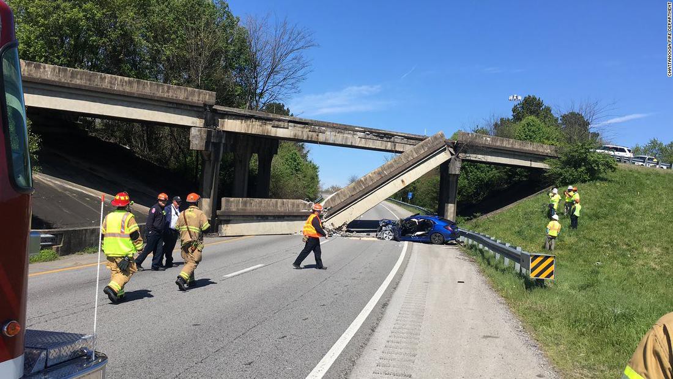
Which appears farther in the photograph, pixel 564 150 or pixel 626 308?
pixel 564 150

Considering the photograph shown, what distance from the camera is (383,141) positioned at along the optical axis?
3047 cm

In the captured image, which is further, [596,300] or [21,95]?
[596,300]

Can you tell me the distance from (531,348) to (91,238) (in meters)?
13.6

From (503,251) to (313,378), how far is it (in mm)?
9650

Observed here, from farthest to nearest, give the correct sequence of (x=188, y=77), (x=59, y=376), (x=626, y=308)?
(x=188, y=77) > (x=626, y=308) > (x=59, y=376)

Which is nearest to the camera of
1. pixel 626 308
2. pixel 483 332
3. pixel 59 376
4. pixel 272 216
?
pixel 59 376

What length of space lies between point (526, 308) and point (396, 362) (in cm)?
426

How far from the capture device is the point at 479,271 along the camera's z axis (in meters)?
14.4

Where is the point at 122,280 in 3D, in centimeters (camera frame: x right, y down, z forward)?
(-351, 148, 775)

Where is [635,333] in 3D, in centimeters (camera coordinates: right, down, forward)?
(449, 215, 709)

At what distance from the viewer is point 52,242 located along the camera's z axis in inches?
502

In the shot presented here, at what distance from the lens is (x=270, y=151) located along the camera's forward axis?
36250 millimetres

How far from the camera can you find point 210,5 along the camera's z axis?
140 ft

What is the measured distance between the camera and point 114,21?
38219 mm

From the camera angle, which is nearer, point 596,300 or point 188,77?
point 596,300

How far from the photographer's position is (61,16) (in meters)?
34.0

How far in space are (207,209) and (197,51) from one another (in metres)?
19.6

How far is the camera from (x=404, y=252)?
18.7m

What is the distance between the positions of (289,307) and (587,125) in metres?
41.6

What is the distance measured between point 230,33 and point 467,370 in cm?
4406

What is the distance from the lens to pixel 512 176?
43281mm

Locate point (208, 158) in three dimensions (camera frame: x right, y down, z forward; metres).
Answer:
(-7.36, -1.76, 27.17)
